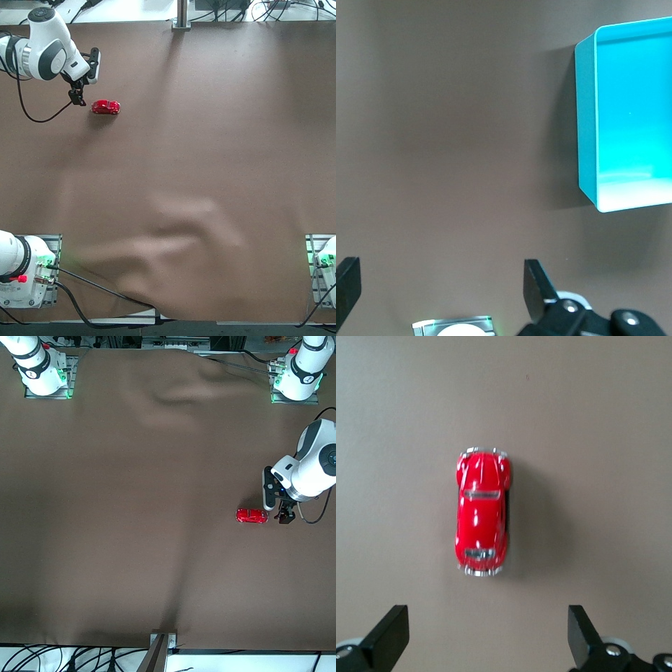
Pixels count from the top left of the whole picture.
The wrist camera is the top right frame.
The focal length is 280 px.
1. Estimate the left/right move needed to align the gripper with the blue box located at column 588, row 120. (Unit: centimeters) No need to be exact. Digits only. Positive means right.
24
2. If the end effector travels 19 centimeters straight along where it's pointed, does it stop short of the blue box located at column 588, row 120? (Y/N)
Y
